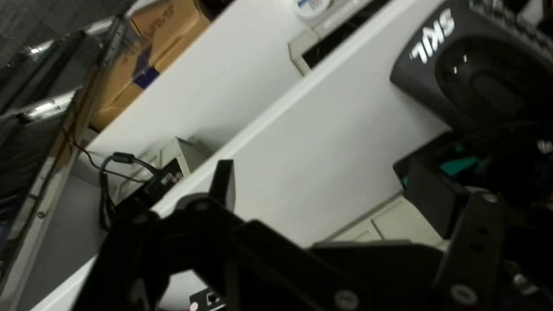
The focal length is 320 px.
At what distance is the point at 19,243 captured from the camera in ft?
1.458

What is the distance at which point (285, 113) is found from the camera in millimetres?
266

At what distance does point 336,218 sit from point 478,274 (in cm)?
29.2

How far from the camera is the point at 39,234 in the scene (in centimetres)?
47.5

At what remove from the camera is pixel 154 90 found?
0.563 m

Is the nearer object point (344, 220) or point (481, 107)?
point (481, 107)

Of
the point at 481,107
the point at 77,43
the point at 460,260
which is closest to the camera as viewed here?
the point at 460,260

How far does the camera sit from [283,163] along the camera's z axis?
0.298 meters

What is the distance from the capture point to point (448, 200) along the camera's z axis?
12.4 centimetres

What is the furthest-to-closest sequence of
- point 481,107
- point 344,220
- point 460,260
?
point 344,220, point 481,107, point 460,260

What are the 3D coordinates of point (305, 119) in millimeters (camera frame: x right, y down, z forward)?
(24, -33, 276)

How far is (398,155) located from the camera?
1.083 feet

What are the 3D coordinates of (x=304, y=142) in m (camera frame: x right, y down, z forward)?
(0.025, -0.014, 0.290)

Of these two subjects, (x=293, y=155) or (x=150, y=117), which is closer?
(x=293, y=155)

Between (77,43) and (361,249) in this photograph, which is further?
(77,43)

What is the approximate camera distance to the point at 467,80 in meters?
0.255

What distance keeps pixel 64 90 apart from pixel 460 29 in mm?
859

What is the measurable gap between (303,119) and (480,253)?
0.206 m

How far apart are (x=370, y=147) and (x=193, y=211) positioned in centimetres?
24.5

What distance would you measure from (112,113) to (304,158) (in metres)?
0.539

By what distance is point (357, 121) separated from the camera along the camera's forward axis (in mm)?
293

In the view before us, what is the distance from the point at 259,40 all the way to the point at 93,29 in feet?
3.104

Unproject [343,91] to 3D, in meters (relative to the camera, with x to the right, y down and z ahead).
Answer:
(0.057, -0.056, 0.271)
